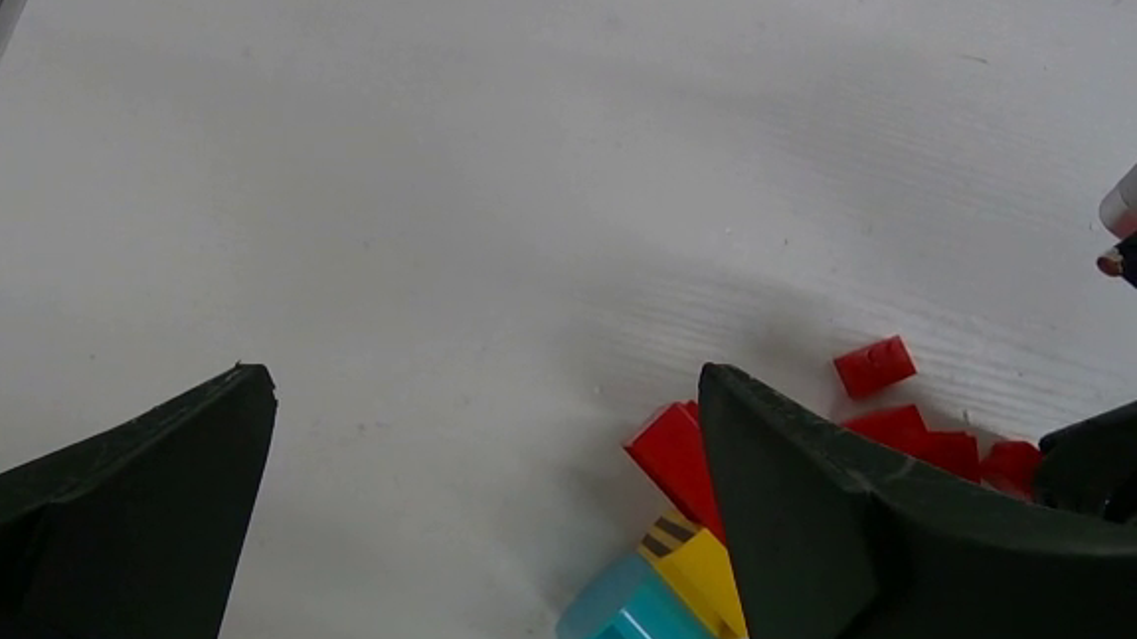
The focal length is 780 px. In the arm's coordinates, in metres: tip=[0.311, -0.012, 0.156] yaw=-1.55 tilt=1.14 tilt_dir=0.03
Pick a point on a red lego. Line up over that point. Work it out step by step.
Red lego: pixel (880, 365)
Spot straight below the gripper: (500, 433)
Offset right in the picture: about 0.141 m
Offset up in the picture: about 0.023 m
Picture right, in the arm's axes = (cos(yaw), sin(yaw)) = (cos(-1.55), sin(-1.55)) = (0.021, -1.000)
Picture up, in the arm's axes = (-sin(yaw), cos(yaw)) = (1.000, 0.021)
Move = offset right * picture right + offset up * picture up = 0.141 * (0.021, -1.000) + 0.023 * (1.000, 0.021) = (0.026, -0.141) m
Goal = tip + move = (0.311, -0.012) + (0.026, -0.141) = (0.337, -0.153) m
Length of the move = sqrt(0.026^2 + (-0.141)^2) = 0.143 m
Already lined up (within 0.02 m)? 0.143 >= 0.02, so no
